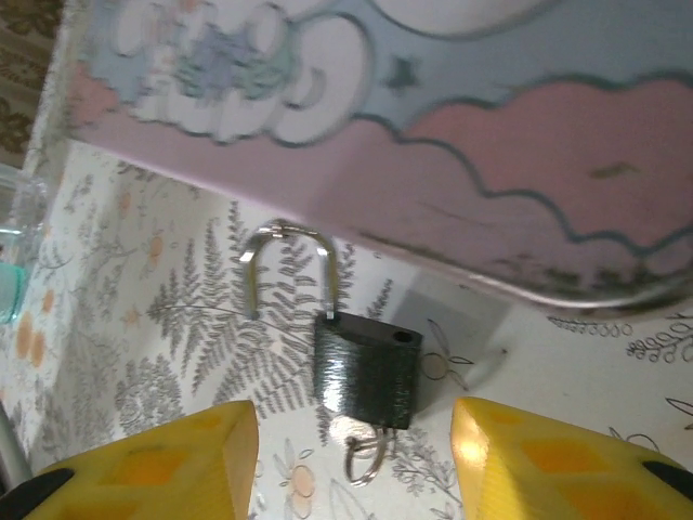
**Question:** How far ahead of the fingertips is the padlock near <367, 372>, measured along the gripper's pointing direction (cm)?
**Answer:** 2.3 cm.

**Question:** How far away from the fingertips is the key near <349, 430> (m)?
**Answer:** 0.051 m.

